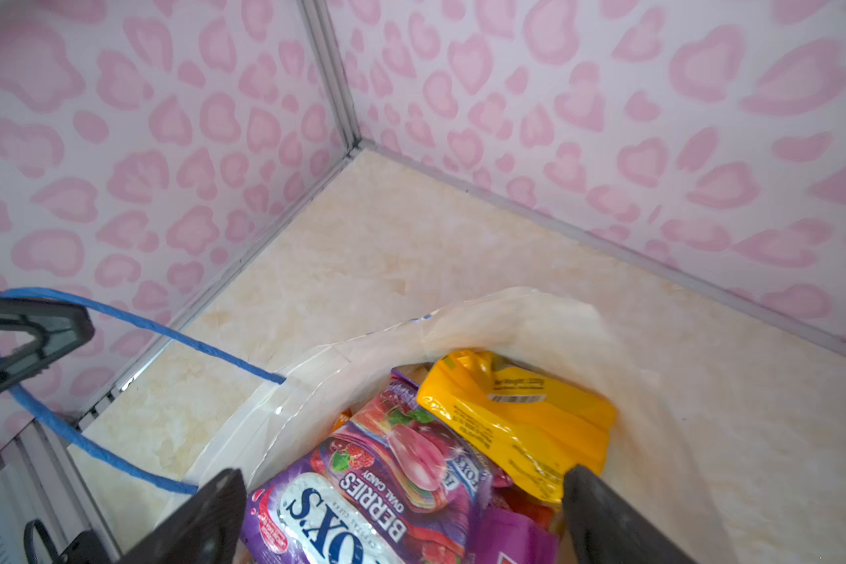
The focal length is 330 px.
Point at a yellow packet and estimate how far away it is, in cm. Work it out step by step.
Location: (531, 420)
Edge pixels: (496, 464), (533, 372)
Size in the image = sqrt((533 - 496)**2 + (464 - 372)**2) = 99 px
Physical size ~ 7.3 cm
Depth = focal length * physical size / size in the image = 330 * 7.3 / 99 = 24.3 cm
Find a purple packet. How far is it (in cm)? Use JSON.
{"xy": [363, 521], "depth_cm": 20.0}
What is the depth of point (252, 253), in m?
0.65
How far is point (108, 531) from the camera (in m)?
0.43
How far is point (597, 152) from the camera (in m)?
0.45
